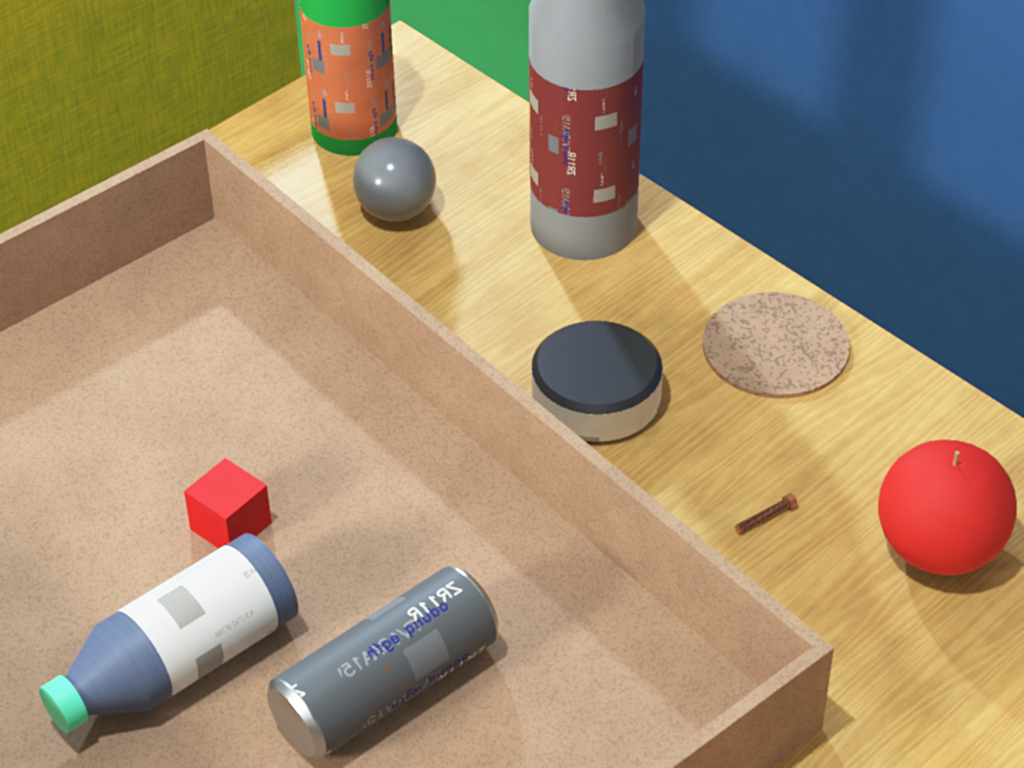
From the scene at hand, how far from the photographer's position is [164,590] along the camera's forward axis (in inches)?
52.16

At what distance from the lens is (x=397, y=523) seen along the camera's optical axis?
56.42 inches

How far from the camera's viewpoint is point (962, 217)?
1801 millimetres

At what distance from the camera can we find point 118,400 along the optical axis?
151.1cm

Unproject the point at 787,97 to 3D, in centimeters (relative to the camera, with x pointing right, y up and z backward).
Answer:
(22.5, 23.4, -188.3)

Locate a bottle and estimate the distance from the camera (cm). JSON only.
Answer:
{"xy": [175, 634], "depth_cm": 130.7}

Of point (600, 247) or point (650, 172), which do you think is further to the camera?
point (650, 172)

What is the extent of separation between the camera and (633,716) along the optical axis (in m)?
1.33

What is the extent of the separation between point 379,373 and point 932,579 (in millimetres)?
387

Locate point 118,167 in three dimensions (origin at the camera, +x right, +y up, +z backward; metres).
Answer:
(-0.322, 0.177, -1.885)

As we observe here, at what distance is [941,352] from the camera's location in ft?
6.25

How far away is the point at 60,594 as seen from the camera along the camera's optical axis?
1396mm

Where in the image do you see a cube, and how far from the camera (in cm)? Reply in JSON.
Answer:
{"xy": [227, 504], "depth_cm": 139.8}

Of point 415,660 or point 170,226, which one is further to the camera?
point 170,226

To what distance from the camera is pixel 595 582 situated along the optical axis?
1.40 meters

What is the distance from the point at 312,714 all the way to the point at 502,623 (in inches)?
6.01

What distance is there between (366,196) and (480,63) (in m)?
1.34

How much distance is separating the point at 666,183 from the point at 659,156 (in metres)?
0.03

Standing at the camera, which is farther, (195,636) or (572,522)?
(572,522)
